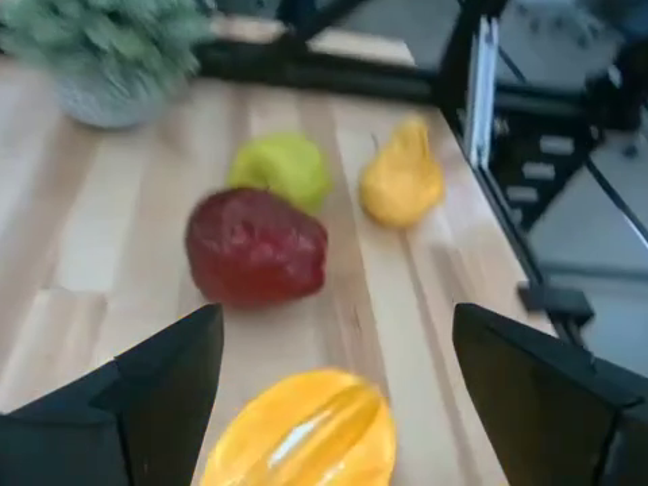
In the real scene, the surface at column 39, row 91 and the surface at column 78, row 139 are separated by 9 cm, point to point.
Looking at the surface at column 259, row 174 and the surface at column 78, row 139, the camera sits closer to the surface at column 259, row 174.
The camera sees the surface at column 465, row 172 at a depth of 46 cm.
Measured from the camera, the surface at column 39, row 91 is 41 cm away.
